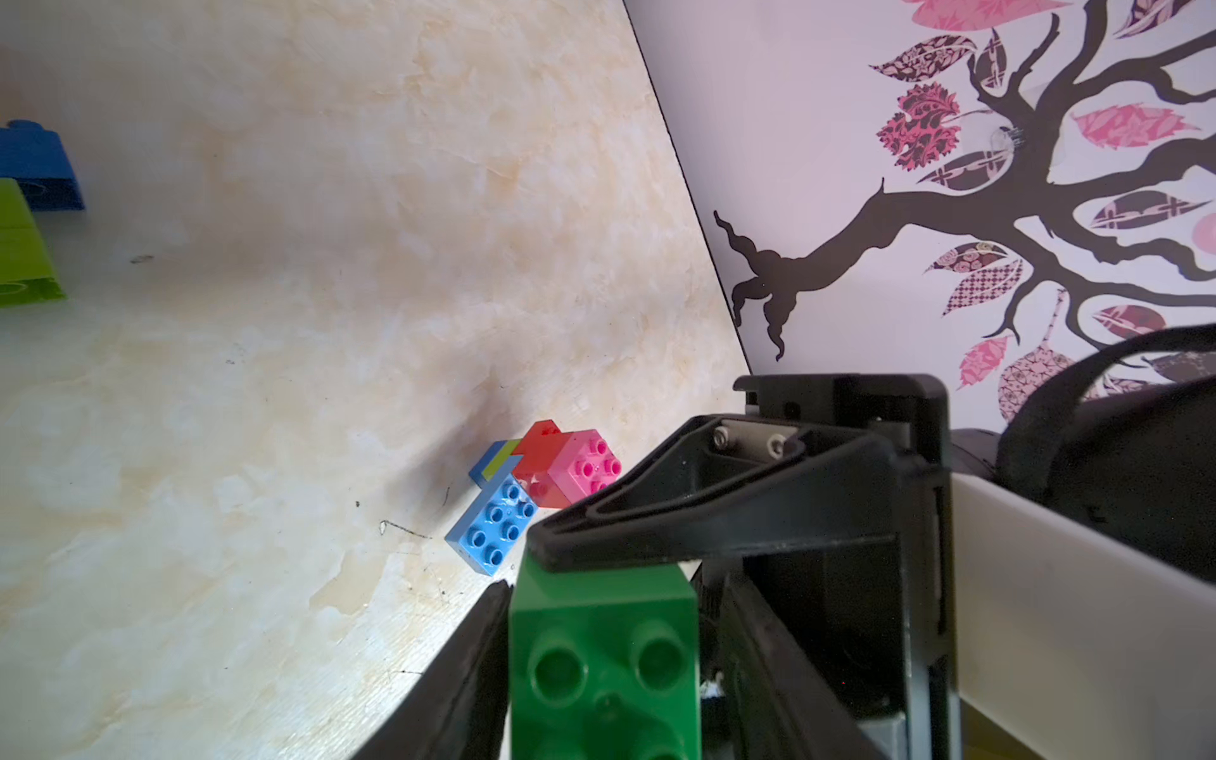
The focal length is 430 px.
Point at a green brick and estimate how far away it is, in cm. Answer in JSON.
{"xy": [601, 658], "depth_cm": 7.6}
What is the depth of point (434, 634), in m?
0.28
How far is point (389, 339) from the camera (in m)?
0.29
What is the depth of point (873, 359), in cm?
63.2
